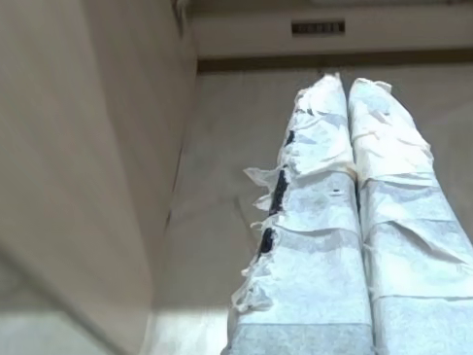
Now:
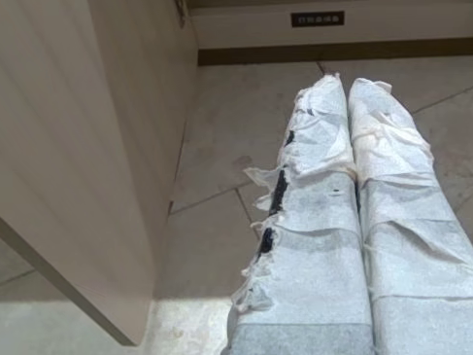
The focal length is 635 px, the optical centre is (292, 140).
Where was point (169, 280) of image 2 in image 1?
[167, 292]
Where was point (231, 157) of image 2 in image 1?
[231, 166]
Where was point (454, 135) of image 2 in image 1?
[455, 146]
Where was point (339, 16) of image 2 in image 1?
[340, 24]
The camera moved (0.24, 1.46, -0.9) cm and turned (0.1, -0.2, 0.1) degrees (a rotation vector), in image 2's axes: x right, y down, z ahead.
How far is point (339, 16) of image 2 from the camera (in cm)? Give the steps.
Same point in image 1: (340, 24)
Lens distortion: small
With the camera's turn undone = (340, 24) rotated by (-0.1, 0.2, -0.1) degrees = (342, 25)
Shift in y = 25 − 16 = 9 px, too small to triangulate
Depth ≈ 85.2 cm
